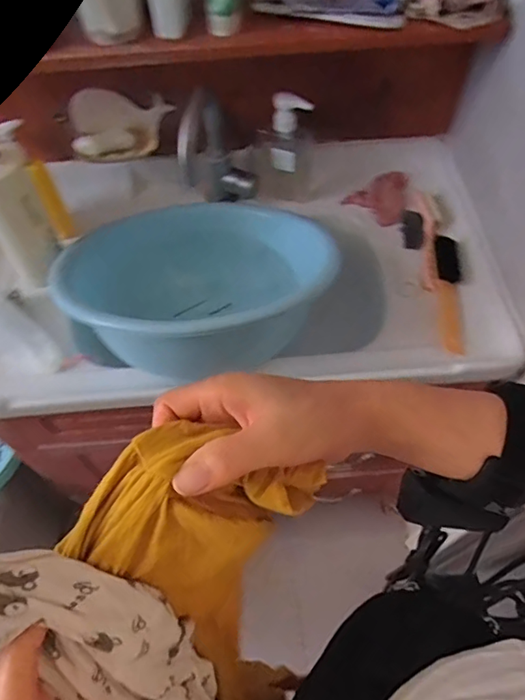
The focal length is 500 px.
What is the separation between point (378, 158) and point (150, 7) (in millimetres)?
449

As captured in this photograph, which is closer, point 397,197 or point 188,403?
point 188,403

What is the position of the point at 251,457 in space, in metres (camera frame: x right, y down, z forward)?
(-0.005, 0.055, 0.255)

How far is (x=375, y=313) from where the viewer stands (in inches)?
35.75

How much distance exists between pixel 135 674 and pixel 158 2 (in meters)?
0.717

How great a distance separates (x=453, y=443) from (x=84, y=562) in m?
0.215

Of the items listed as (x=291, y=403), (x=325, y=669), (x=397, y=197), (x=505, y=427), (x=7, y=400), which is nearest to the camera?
(x=291, y=403)

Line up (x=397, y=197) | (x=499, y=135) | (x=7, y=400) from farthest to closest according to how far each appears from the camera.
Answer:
1. (x=397, y=197)
2. (x=499, y=135)
3. (x=7, y=400)

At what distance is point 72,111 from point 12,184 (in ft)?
0.762

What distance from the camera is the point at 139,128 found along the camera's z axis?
2.705 feet

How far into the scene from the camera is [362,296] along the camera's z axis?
900mm

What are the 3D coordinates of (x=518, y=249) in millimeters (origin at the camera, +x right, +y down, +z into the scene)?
(367, -144, 724)

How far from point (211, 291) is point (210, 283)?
1.2 centimetres

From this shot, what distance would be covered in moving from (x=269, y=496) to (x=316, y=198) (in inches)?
28.84

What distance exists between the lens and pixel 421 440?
0.292 m

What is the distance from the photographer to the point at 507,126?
0.765 metres

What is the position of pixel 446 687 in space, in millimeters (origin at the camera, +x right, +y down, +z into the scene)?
(131, 240, 358)

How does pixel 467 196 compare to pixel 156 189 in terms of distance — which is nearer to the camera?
pixel 467 196

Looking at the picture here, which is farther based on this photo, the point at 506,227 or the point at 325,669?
the point at 506,227

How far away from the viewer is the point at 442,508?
1.091 feet

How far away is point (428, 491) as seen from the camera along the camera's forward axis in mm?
333

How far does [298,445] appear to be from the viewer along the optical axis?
10.48 inches

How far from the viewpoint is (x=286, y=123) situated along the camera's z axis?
78.3 centimetres
